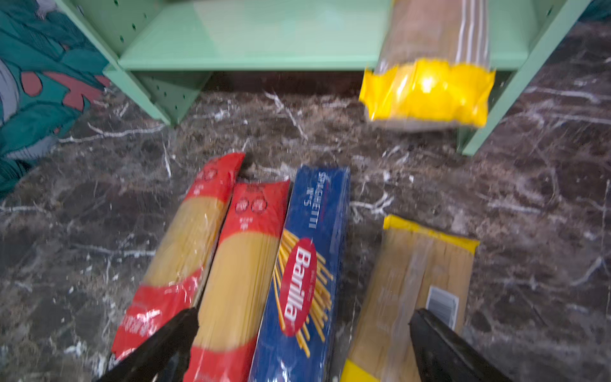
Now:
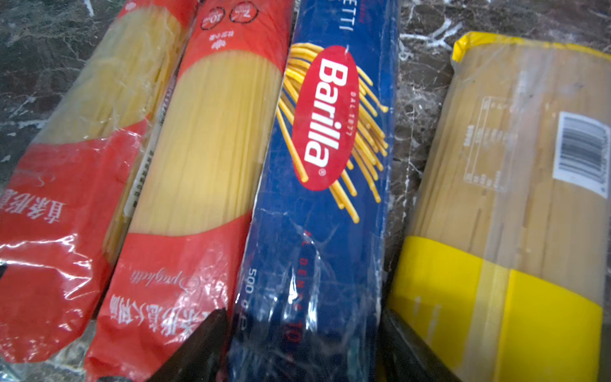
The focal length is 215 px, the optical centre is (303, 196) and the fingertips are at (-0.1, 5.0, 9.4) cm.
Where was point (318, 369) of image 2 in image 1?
out of view
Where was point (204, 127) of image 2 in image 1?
[233, 281]
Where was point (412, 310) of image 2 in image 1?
out of view
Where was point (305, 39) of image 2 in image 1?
[290, 230]
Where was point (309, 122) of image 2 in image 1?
[288, 290]
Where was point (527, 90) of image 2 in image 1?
[415, 267]
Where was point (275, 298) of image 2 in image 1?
out of view
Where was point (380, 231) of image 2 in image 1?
[322, 361]
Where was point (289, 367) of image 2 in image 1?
out of view
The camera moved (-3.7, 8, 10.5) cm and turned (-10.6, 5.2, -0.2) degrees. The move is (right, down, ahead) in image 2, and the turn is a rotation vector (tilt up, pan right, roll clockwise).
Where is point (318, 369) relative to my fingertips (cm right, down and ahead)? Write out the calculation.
Match in image 1: out of view, so can't triangulate
Depth ≈ 8.0 cm
Right of the camera ≈ 0.6 cm
Down from the camera ≈ 6.0 cm
Offset = (right, down, depth) - fingertips = (0.6, 6.0, 8.0) - (-0.1, 5.0, 9.4) = (0.7, 1.0, -1.4) cm
Is that point where the fingertips would close? yes
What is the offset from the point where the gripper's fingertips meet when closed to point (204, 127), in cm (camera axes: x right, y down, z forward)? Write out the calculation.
Match in image 1: (233, 281)
Lens distortion: small, but non-square pixels can throw off triangulation
Depth ≈ 12.6 cm
Right of the camera ≈ -5.8 cm
Down from the camera ≈ -3.8 cm
Offset = (right, down, depth) - fingertips = (-5.8, -3.8, 12.6) - (-0.1, 5.0, 9.4) = (-5.7, -8.8, 3.2) cm
Is that point where the fingertips would close? no
